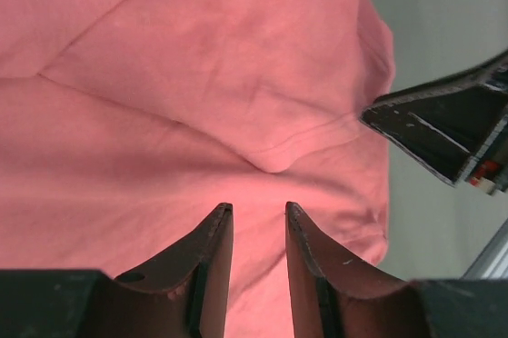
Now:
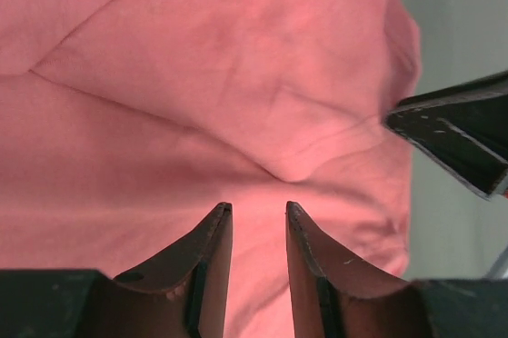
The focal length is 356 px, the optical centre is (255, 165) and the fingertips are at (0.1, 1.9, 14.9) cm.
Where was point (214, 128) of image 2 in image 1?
[199, 123]
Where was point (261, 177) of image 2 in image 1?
[243, 168]
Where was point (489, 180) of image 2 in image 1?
[455, 168]
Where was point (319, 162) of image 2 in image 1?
[298, 154]
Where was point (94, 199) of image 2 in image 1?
[93, 186]
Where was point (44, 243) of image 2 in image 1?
[50, 224]
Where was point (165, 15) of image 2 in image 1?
[154, 25]
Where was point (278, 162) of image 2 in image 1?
[258, 153]
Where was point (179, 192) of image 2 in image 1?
[169, 180]
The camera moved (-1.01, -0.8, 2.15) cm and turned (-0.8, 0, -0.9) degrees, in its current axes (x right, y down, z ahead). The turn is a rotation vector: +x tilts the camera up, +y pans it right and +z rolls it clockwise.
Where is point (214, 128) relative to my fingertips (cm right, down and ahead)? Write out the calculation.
Same point in image 1: (199, 123)
Lens distortion: small
Without the rotation = (199, 123) rotated by (0.8, 0, 0.9) degrees = (200, 117)
Parallax in x = 200 - 214 = -14 px
Pixels from centre = 200 - 255 = -55 px
Depth = (focal length · move right - pixels from centre · move ahead) / parallax = (356 · (-1.01) - (-55) · 2.15) / (-14) = (-359.56 - (-118.25)) / (-14) = -241.31 / (-14) = 17.2 cm
Right of the camera = (x - centre x) · depth / focal length = (214 - 255) · 17.2 / 356 = -2.0 cm
Down from the camera = (y - centre y) · depth / focal length = (128 - 165) · 17.2 / 356 = -1.8 cm
Offset = (right, down, depth) - fingertips = (-2.0, -1.8, 17.2) - (0.1, 1.9, 14.9) = (-2.1, -3.7, 2.3) cm
Would the fingertips close on that exact spot? no
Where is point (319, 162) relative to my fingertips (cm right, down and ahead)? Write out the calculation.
Same point in image 1: (298, 154)
Lens distortion: small
Without the rotation = (298, 154) rotated by (0.8, 0, 0.9) degrees = (298, 150)
Parallax in x = 298 - 319 = -21 px
Pixels from centre = 298 - 255 = 43 px
Depth = (focal length · move right - pixels from centre · move ahead) / parallax = (356 · (-1.01) - 43 · 2.15) / (-21) = (-359.56 - 92.45) / (-21) = -452.01 / (-21) = 21.5 cm
Right of the camera = (x - centre x) · depth / focal length = (319 - 255) · 21.5 / 356 = 3.9 cm
Down from the camera = (y - centre y) · depth / focal length = (162 - 165) · 21.5 / 356 = -0.2 cm
Offset = (right, down, depth) - fingertips = (3.9, -0.2, 21.5) - (0.1, 1.9, 14.9) = (3.8, -2.1, 6.6) cm
Would the fingertips close on that exact spot? no
